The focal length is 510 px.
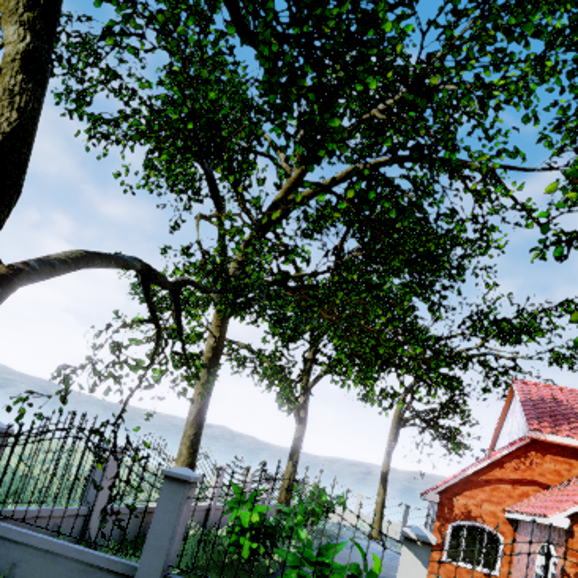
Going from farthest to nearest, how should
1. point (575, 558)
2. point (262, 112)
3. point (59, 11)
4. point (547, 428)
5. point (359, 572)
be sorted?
point (547, 428) → point (575, 558) → point (359, 572) → point (262, 112) → point (59, 11)

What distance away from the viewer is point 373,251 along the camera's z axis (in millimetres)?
15679

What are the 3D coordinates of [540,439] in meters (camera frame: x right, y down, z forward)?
(9.44, 5.69, 17.65)

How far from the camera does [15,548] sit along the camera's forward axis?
22.9ft

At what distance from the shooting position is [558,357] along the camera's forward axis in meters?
32.7

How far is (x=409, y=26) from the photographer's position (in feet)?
10.9

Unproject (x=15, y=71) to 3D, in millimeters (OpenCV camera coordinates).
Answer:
(-1227, -949, 2549)

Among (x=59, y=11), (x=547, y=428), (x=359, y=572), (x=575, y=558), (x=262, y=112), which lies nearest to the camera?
(x=59, y=11)

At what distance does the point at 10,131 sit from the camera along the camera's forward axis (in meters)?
2.47

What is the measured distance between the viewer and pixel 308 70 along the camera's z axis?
3108 millimetres

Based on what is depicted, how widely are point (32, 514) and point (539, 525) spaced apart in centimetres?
1373

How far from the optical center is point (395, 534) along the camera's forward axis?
31.8m

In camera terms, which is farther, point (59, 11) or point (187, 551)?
point (187, 551)

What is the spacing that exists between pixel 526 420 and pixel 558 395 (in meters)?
4.25

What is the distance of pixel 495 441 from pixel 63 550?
25000 millimetres

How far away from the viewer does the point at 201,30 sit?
8766mm

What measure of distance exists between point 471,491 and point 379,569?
13863 millimetres

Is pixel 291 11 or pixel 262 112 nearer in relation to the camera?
pixel 291 11

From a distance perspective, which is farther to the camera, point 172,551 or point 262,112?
point 172,551

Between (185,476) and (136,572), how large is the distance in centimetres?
138

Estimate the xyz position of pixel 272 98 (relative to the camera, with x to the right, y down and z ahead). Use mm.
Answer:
(-82, -1106, 3252)

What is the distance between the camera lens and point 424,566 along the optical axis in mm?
5576

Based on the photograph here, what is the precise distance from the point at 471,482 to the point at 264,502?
936cm
